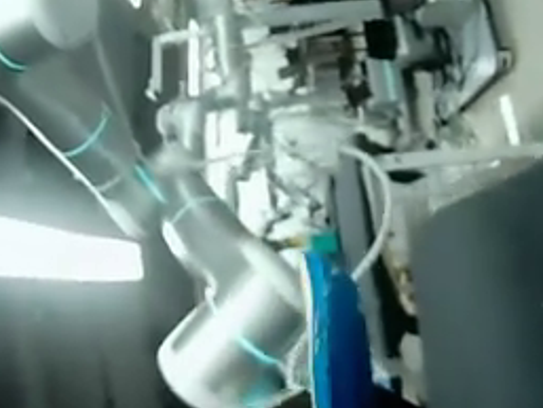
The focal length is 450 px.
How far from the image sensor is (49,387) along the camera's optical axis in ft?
10.396

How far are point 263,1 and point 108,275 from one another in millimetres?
2322

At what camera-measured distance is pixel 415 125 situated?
118.26 inches

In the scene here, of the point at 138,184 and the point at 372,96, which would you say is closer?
the point at 138,184

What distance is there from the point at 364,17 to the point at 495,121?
815 mm

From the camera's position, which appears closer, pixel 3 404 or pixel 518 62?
pixel 518 62

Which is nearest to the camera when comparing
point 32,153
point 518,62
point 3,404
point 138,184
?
point 138,184

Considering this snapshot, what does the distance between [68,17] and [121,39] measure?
481.7 centimetres

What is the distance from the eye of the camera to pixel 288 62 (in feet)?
13.068

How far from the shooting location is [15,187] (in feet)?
9.903

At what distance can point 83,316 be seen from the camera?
12.681ft

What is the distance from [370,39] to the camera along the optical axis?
2.282 meters

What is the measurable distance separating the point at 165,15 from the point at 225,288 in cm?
510.4

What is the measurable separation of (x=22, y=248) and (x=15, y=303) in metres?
1.055

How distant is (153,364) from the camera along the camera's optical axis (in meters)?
5.056

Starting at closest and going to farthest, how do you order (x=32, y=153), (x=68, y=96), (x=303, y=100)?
(x=68, y=96) → (x=32, y=153) → (x=303, y=100)

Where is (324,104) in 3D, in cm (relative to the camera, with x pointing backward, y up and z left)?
(-395.9, 89.9, -46.2)

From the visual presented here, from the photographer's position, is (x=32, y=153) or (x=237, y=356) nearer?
(x=237, y=356)

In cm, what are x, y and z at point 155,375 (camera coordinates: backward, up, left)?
(-506.7, -204.4, 147.7)

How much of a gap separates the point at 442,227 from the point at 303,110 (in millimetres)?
3654

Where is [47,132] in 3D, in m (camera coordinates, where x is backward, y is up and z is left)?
(-0.519, 0.094, 0.290)

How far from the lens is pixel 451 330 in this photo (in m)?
0.518

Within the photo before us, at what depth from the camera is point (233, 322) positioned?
401 millimetres
